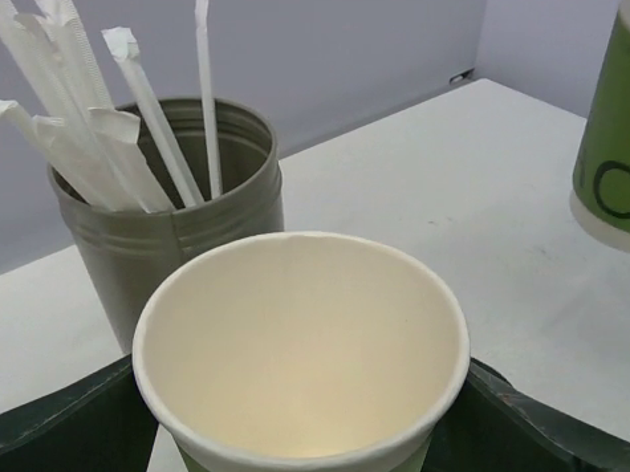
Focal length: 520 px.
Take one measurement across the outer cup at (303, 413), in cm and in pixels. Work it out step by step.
Actual size ≈ 7.3 cm
Edge pixels: (134, 342), (420, 463)
Size in pixels = sqrt((420 - 134)^2 + (463 - 342)^2) = 311 px
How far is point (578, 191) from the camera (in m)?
0.237
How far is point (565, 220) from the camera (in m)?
0.447
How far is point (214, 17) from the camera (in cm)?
44.0
